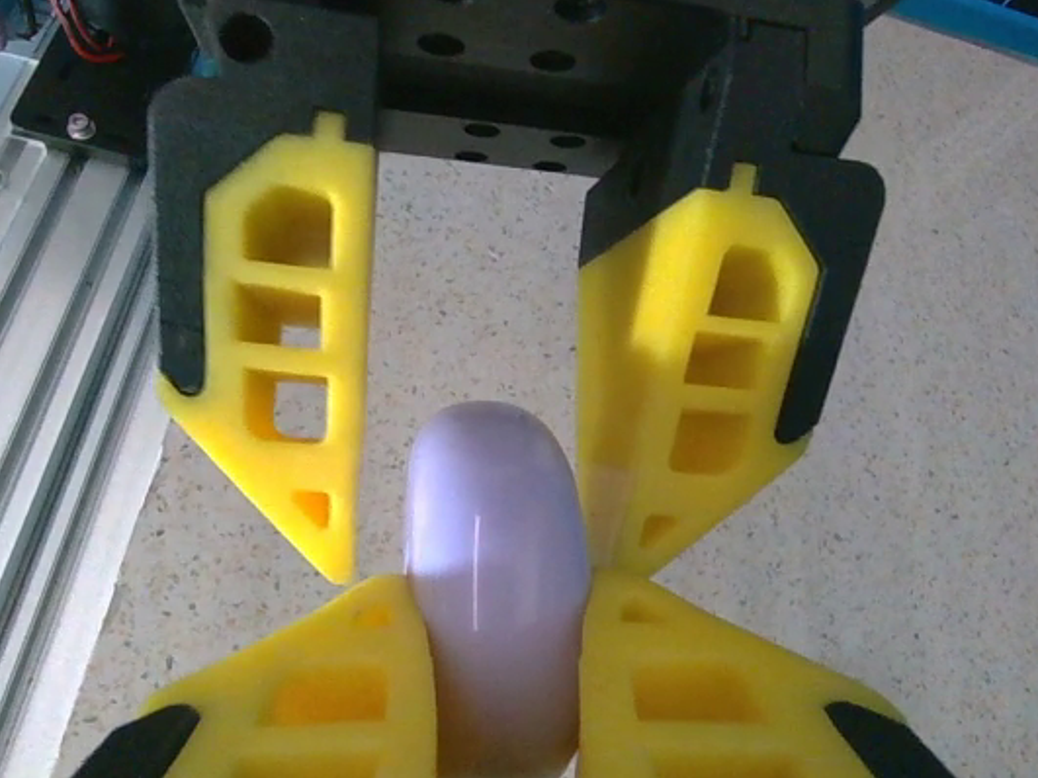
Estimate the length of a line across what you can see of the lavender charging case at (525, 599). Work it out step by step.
True size ≈ 1.8 cm
Opposite edges: (417, 599), (587, 599)
Size in the image = 587 - 417 = 170 px
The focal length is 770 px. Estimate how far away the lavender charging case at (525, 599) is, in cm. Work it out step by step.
Depth = focal length · true size / size in the image = 770 · 1.8 / 170 = 8.2 cm
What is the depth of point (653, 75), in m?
0.112
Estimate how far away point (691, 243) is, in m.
0.101
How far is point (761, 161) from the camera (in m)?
0.099
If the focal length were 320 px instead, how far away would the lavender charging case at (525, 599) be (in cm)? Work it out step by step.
Depth = focal length · true size / size in the image = 320 · 1.8 / 170 = 3.4 cm
